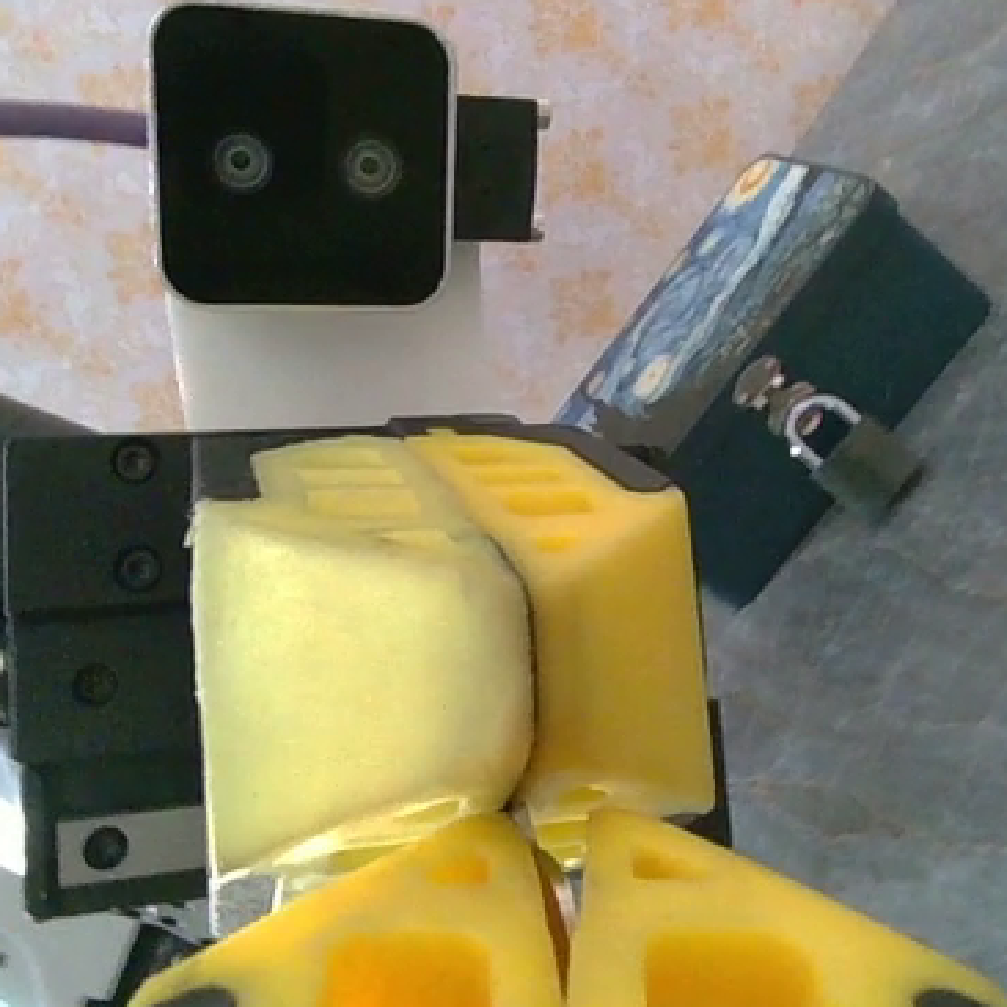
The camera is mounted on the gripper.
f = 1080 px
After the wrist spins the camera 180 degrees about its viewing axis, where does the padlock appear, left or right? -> Left.
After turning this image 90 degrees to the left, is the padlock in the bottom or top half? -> Top.
